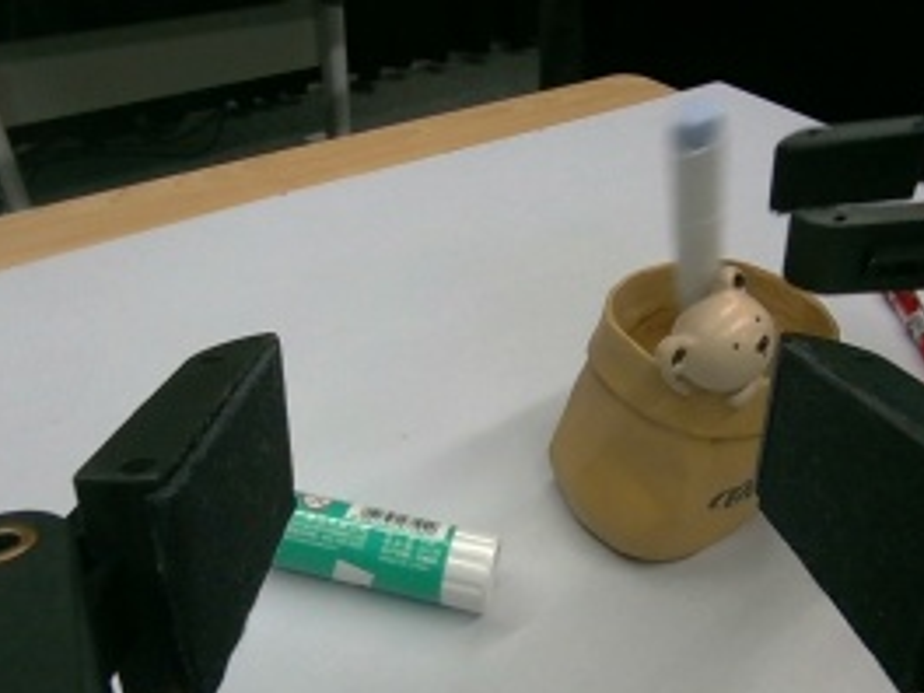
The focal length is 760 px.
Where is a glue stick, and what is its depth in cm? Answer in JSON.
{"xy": [355, 544], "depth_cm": 23.7}
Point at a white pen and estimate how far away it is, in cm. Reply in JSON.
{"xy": [698, 239], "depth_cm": 20.0}
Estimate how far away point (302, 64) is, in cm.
176.9
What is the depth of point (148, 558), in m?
0.074
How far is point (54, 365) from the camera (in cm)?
32.6
